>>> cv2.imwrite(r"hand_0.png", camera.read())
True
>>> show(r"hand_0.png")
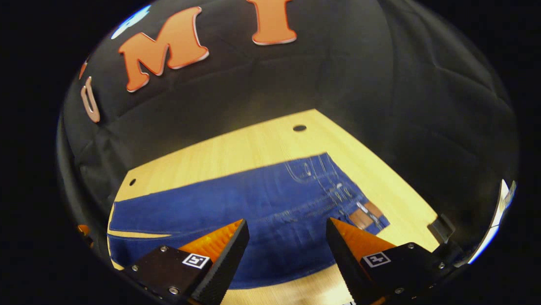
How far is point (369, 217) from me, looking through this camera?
Its depth is about 22.7 centimeters.

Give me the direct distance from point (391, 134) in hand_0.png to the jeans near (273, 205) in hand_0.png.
About 68.2 centimeters.

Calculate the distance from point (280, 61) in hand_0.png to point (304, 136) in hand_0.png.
Estimated: 33.3 centimeters.

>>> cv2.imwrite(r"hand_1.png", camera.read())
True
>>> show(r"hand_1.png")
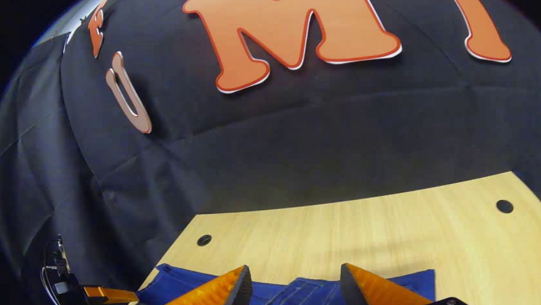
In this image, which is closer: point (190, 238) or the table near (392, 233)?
The nearer one is the table near (392, 233).

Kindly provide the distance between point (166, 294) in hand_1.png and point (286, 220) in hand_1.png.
Approximately 38.9 centimeters.

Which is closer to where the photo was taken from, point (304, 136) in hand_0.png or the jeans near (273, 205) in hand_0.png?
That would be the jeans near (273, 205) in hand_0.png.

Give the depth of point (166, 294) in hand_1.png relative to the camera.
It's roughly 33.8 centimeters from the lens.

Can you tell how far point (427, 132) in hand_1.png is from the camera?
The depth is 32.9 centimeters.

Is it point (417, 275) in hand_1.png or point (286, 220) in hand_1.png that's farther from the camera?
It's point (286, 220) in hand_1.png.

